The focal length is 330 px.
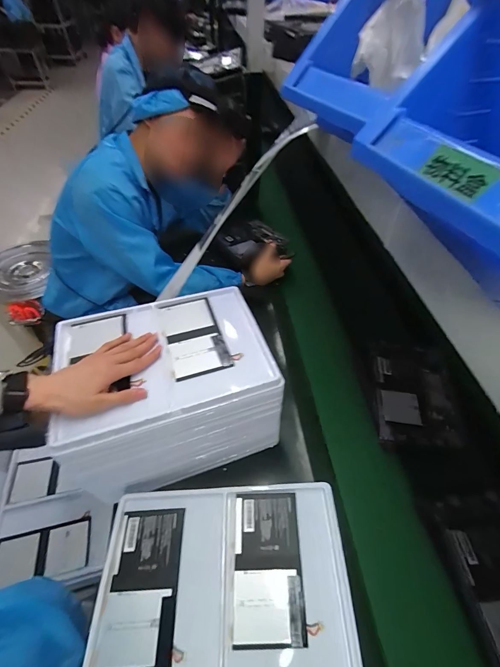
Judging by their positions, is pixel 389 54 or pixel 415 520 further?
pixel 415 520

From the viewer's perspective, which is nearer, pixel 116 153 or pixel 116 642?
pixel 116 642

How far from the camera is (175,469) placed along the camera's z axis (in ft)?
1.838

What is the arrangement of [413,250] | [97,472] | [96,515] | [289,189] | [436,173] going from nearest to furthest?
[436,173] → [413,250] → [97,472] → [96,515] → [289,189]

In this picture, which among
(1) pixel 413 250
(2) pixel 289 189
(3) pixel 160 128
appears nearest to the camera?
(1) pixel 413 250

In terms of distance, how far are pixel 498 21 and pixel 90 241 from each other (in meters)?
0.824

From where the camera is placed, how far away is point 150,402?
477mm

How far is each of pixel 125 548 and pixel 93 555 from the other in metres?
0.267

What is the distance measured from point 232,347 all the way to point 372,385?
0.355 metres

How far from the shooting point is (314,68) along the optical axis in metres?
0.414

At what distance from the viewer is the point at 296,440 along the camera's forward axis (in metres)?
0.643

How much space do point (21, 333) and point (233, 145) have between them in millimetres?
1086

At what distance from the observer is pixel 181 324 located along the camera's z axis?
58.7cm

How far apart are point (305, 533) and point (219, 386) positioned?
0.803ft

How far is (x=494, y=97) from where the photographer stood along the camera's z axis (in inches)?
11.45

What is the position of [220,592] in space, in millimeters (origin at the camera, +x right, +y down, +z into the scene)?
(-38, 343, 426)

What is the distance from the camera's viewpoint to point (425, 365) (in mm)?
727

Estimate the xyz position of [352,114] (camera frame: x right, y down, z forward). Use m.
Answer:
(0.104, -0.221, 0.335)

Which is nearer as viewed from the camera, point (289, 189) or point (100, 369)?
point (100, 369)

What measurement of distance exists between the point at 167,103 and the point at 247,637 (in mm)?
1008

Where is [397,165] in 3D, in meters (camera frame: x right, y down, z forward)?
(0.114, -0.128, 0.252)

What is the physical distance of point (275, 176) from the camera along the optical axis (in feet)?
4.451

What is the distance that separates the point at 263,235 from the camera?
1.045 meters
